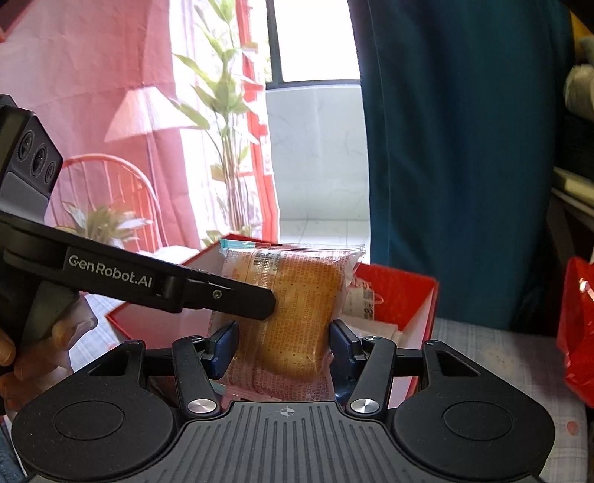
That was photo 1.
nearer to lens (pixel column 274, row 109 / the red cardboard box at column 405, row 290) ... red cardboard box at column 405, row 290
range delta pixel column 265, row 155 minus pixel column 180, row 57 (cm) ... 41.1
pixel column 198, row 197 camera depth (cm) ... 78.8
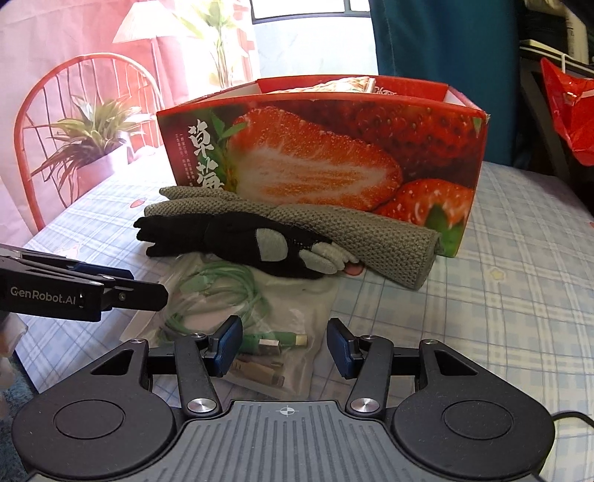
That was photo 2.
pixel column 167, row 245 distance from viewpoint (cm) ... 25.4
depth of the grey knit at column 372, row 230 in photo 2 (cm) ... 18.3
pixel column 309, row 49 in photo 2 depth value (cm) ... 153.7
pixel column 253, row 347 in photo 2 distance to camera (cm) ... 16.9
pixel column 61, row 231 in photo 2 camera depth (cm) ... 36.1
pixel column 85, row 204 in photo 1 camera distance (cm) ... 50.1
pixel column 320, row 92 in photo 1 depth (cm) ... 165.9
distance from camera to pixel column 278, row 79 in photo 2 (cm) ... 38.0
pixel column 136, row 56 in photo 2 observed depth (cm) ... 47.0
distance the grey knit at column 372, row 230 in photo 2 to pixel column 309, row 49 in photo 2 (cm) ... 199.7
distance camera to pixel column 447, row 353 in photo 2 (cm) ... 7.6
